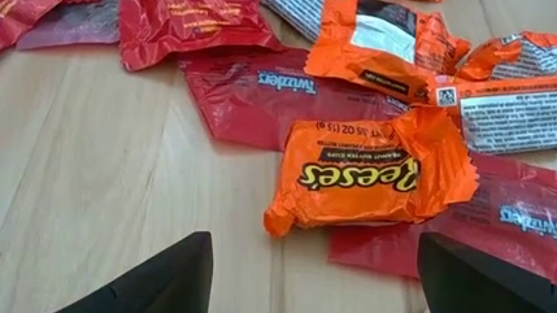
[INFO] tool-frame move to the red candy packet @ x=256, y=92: 2.2 cm left, 2.9 cm up, 8.5 cm forward.
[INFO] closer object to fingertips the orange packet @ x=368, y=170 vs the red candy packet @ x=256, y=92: The orange packet.
